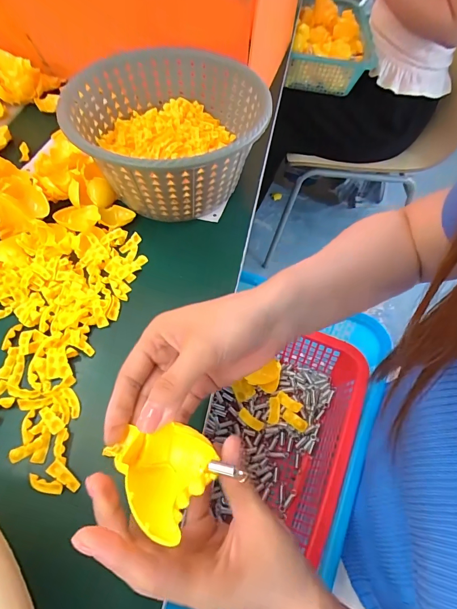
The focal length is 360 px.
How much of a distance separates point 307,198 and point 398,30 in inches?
32.75

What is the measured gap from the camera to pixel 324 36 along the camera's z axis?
32.60 inches

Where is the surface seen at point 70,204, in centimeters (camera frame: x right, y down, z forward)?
(-19.6, -12.3, 43.9)

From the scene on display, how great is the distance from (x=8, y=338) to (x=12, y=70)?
43.5cm

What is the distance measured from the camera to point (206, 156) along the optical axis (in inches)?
13.30

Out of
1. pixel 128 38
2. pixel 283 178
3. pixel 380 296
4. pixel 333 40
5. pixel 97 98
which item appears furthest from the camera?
pixel 283 178

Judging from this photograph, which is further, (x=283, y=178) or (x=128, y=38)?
(x=283, y=178)

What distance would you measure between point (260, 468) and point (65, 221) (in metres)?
0.369

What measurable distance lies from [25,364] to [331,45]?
92.9 cm

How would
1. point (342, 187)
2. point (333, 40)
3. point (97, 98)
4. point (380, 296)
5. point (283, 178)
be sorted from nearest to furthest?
1. point (380, 296)
2. point (97, 98)
3. point (333, 40)
4. point (342, 187)
5. point (283, 178)

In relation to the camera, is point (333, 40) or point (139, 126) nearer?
point (139, 126)

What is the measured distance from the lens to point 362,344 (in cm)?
43.4

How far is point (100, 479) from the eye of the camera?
20.9cm

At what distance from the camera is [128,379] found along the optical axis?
23.3 centimetres

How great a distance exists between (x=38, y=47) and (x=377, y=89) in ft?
2.438

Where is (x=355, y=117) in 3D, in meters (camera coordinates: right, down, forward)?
(0.315, -0.464, 0.883)

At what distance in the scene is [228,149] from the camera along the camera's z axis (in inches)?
13.82

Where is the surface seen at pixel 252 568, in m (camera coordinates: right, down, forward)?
(0.013, 0.148, 0.200)

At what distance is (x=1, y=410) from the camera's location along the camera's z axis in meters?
0.320

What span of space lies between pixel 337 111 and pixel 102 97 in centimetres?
64.5

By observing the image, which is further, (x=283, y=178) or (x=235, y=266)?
(x=283, y=178)

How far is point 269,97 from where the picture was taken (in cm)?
39.3

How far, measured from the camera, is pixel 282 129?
35.78 inches
